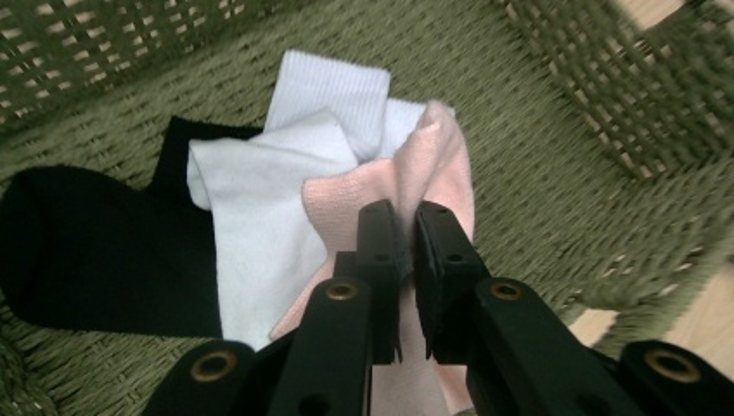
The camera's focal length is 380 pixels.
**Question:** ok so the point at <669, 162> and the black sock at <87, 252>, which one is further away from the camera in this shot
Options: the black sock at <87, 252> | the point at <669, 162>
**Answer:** the point at <669, 162>

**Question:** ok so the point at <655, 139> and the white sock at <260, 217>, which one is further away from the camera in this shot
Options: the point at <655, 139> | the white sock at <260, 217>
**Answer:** the point at <655, 139>

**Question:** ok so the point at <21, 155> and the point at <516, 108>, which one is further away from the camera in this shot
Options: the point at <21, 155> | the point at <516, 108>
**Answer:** the point at <516, 108>

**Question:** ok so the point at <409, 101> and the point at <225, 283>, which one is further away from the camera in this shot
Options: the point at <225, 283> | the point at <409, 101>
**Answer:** the point at <409, 101>

